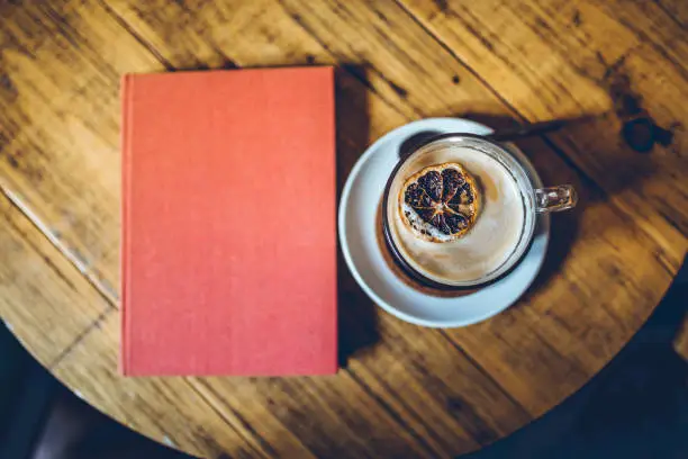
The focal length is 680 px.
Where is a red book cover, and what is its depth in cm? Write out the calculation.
Location: (229, 223)
Edge pixels: (225, 374), (232, 72)
Size in the image = √((232 - 225)² + (374 - 72)²) = 302 px
True size ≈ 21.0 cm
Depth = focal length · true size / size in the image = 680 · 21.0 / 302 = 47.3 cm
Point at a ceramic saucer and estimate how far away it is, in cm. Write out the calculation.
Location: (374, 260)
Edge pixels: (359, 161), (489, 316)
Size in the image = √((489 - 359)² + (316 - 161)²) = 202 px
True size ≈ 13.7 cm
Depth = focal length · true size / size in the image = 680 · 13.7 / 202 = 46.1 cm
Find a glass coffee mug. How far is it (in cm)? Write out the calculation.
Location: (489, 224)
Edge pixels: (386, 244), (570, 186)
Size in the image = √((570 - 386)² + (244 - 186)²) = 193 px
True size ≈ 12.4 cm
Depth = focal length · true size / size in the image = 680 · 12.4 / 193 = 43.7 cm
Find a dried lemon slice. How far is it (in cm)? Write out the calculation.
Location: (440, 203)
Edge pixels: (406, 225), (474, 180)
Size in the image = √((474 - 406)² + (225 - 180)²) = 82 px
True size ≈ 5.1 cm
Depth = focal length · true size / size in the image = 680 · 5.1 / 82 = 42.3 cm
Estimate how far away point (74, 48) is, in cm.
48.9
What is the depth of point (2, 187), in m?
0.492
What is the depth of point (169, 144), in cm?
47.1
